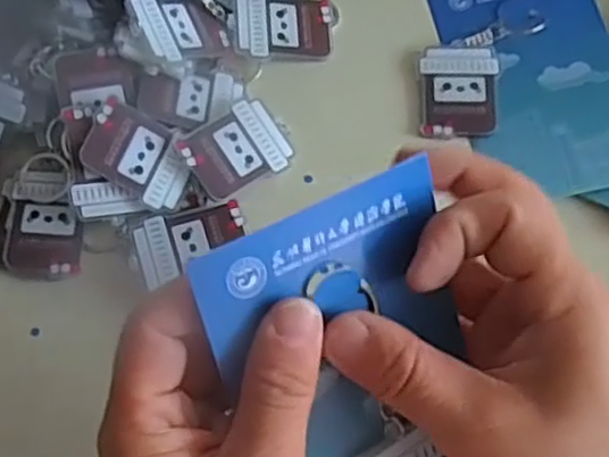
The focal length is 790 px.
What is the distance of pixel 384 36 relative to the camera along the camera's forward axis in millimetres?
426

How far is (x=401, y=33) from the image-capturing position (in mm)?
428

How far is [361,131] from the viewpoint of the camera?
403mm

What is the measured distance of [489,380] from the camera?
0.225 metres

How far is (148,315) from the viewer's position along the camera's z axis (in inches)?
8.59

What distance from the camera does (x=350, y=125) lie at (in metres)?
0.404

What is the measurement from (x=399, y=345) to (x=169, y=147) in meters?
0.184

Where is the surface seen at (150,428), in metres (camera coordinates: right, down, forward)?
(-0.043, 0.055, 0.213)

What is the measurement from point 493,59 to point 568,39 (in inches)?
1.56

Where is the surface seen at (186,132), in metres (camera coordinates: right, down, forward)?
(-0.057, -0.045, 0.372)

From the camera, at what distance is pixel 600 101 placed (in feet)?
1.334

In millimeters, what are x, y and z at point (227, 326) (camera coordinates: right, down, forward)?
(-22, 28, 221)

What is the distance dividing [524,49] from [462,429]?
10.12 inches

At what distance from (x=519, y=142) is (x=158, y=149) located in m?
0.175

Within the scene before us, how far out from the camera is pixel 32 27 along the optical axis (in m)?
0.371

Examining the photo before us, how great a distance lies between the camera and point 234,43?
404 mm

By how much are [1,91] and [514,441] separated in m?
0.277

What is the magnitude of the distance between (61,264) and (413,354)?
0.625 ft
